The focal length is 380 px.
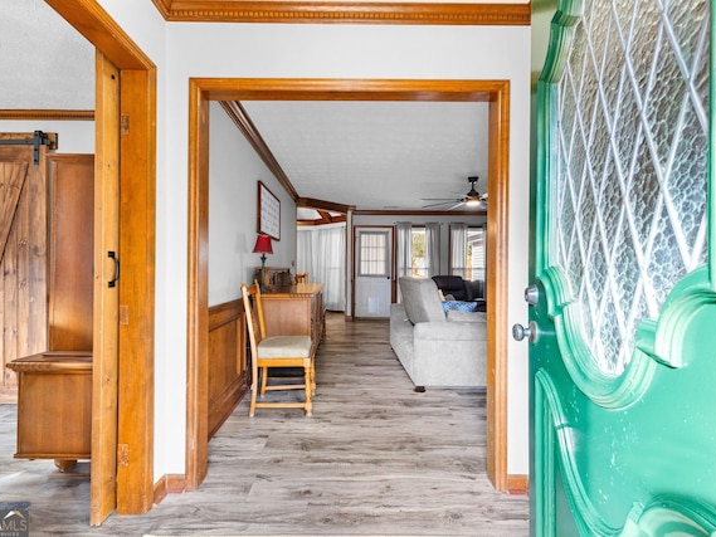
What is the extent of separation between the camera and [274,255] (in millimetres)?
5132

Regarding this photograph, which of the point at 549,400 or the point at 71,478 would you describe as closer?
the point at 549,400

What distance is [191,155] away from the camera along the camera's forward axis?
1920 mm

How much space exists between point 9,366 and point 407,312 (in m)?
3.35

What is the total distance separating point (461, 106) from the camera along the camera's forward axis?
3175 mm

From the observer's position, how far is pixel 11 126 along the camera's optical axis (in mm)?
3076

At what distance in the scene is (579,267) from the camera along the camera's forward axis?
2.85ft

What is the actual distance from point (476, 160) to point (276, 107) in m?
2.57

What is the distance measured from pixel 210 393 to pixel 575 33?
8.76 ft

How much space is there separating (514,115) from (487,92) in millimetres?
180

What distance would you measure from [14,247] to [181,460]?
250cm

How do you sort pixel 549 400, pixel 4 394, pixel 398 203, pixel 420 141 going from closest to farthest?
1. pixel 549 400
2. pixel 4 394
3. pixel 420 141
4. pixel 398 203

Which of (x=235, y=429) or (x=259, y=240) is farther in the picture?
(x=259, y=240)

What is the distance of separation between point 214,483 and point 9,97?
3165 mm

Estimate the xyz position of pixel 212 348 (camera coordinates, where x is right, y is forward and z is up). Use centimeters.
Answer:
(-102, 264, -56)

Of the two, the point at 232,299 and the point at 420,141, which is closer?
the point at 232,299

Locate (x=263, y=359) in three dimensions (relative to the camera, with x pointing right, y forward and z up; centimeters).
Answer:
(-73, 293, -70)

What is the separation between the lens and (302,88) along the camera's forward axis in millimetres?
1945

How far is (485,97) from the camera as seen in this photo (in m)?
2.04

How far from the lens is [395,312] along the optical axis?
4.90 metres

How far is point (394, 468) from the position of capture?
2133 millimetres

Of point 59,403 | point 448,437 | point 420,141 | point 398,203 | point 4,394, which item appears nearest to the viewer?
point 59,403

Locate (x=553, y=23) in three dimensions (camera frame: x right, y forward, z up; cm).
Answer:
(48, 95, 60)
